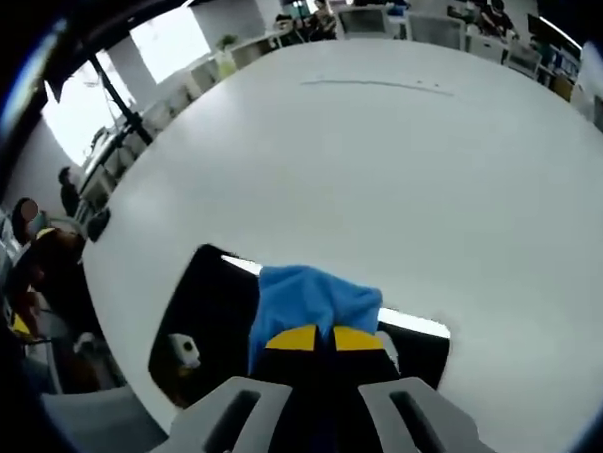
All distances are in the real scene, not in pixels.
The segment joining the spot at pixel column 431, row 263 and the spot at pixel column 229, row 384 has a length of 14.8cm.
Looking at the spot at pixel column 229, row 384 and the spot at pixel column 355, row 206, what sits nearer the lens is the spot at pixel column 229, row 384.
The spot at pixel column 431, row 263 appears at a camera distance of 13.1cm.
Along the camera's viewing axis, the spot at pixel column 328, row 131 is 24.4cm out.
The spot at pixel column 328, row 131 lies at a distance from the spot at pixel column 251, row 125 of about 14.0cm.
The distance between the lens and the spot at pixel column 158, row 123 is 322.4cm.
